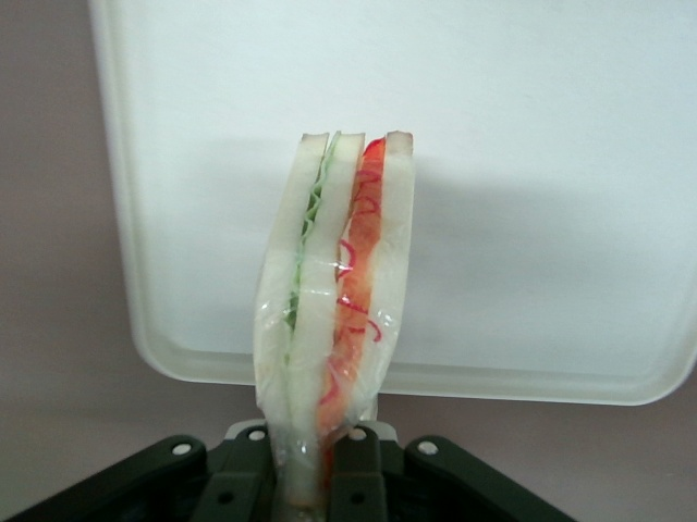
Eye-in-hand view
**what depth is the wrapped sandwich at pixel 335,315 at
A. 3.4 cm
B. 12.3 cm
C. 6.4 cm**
B

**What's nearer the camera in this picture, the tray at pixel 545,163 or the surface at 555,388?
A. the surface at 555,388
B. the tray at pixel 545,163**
B

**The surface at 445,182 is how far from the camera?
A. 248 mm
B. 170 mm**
A

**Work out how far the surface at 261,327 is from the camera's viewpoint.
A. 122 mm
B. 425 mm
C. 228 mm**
A

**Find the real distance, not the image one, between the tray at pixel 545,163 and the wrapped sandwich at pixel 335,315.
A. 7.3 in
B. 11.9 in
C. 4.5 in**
A

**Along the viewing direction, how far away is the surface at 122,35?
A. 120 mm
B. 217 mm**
B

